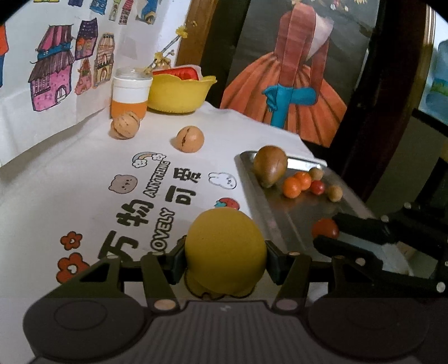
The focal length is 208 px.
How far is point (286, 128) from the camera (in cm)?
91.0
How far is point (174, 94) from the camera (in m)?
0.417
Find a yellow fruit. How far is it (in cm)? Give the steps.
Position in the image: (225, 252)
Edge pixels: (185, 252), (267, 253)
Span in pixels = sqrt((267 - 185)**2 + (253 - 252)**2) = 82 px
True span ~ 5.1 cm
Depth = focal length * true span / span in pixels = 208 * 5.1 / 82 = 12.9 cm
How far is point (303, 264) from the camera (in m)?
0.090
